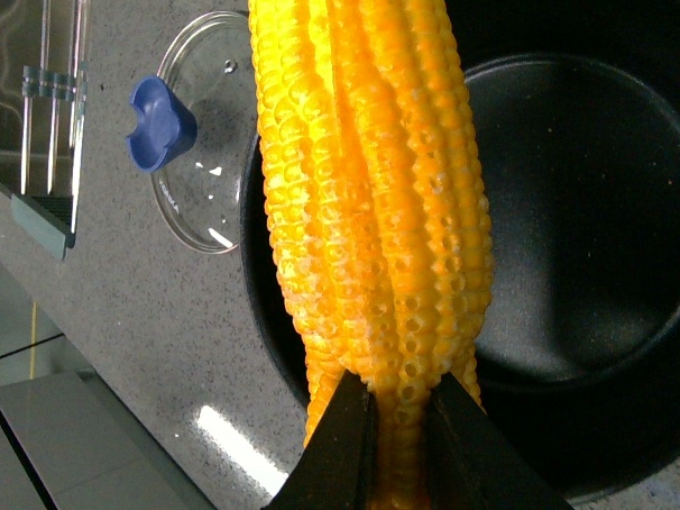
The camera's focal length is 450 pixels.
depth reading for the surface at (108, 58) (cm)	42.0
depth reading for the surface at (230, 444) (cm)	34.2
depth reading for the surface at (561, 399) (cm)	18.3
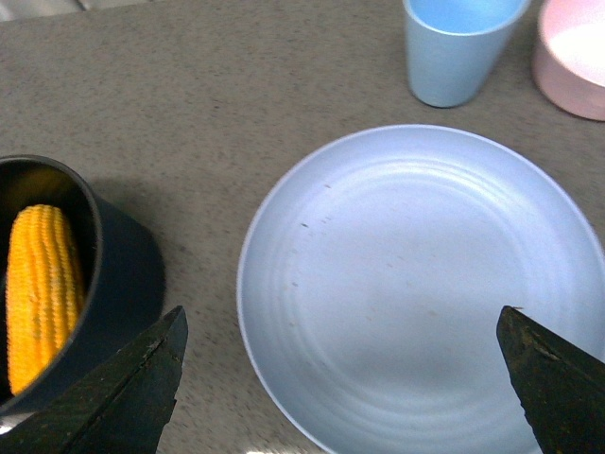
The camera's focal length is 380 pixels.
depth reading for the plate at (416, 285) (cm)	25.4
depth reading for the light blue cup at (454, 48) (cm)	24.2
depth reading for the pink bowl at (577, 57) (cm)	29.9
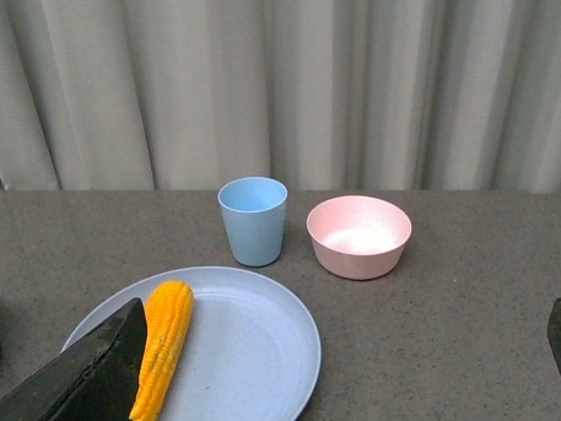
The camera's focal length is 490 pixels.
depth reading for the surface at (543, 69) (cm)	63.5
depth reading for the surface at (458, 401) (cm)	40.0
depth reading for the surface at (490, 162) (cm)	69.8
